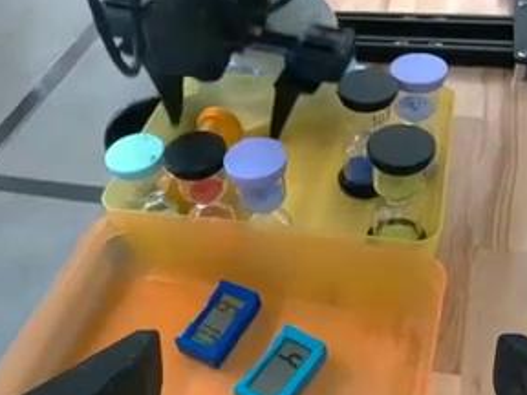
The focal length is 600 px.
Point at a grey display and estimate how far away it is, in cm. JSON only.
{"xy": [218, 317], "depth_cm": 43.2}
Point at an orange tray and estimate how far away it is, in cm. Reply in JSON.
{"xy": [344, 288], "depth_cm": 42.9}
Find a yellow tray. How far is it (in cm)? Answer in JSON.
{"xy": [328, 213], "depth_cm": 50.9}
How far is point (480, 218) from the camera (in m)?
0.489
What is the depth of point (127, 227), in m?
0.451
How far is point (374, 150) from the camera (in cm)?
40.3
